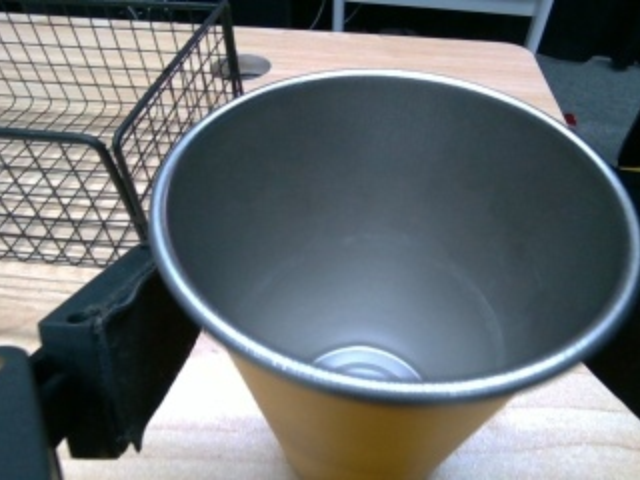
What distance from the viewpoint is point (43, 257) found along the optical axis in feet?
0.716

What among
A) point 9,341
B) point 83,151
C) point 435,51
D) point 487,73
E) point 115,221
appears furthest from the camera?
point 435,51

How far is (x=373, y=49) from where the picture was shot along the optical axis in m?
0.384

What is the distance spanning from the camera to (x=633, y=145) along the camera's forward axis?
1076 mm

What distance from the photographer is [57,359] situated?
0.063 metres

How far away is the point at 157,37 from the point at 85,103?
128 millimetres

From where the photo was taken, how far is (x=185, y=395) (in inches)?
6.64

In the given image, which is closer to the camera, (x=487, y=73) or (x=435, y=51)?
(x=487, y=73)

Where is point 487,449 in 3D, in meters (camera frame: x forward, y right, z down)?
(0.151, 0.059, 0.074)

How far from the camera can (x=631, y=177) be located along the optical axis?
1149mm

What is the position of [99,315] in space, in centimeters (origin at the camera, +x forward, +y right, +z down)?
(6.3, -3.1, 1.1)

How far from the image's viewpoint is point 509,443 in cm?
15.2

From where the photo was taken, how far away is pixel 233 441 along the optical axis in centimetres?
15.7

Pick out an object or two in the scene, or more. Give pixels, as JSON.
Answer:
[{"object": "orange cup", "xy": [391, 229]}]

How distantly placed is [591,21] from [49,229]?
212.9 cm

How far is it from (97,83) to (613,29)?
81.48 inches

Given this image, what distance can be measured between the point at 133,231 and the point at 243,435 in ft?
0.408

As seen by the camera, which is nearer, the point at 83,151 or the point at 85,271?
the point at 85,271
